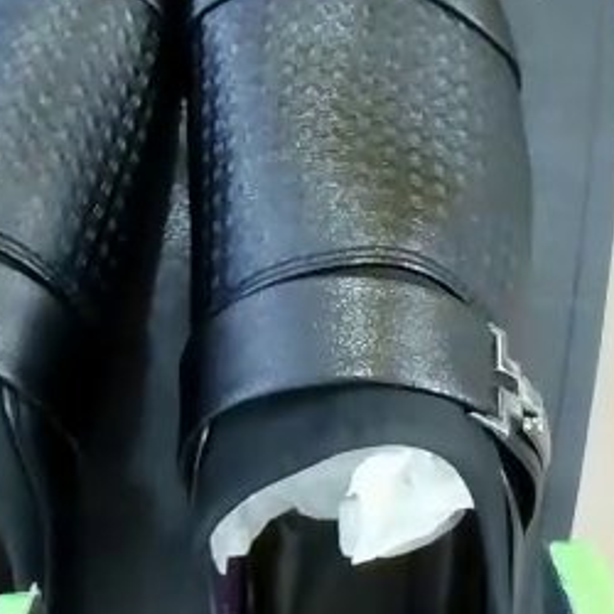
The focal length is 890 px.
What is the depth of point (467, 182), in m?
0.176
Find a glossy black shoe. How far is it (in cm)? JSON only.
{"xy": [362, 207], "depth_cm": 16.8}
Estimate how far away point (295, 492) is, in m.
0.160
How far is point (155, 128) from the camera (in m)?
0.211
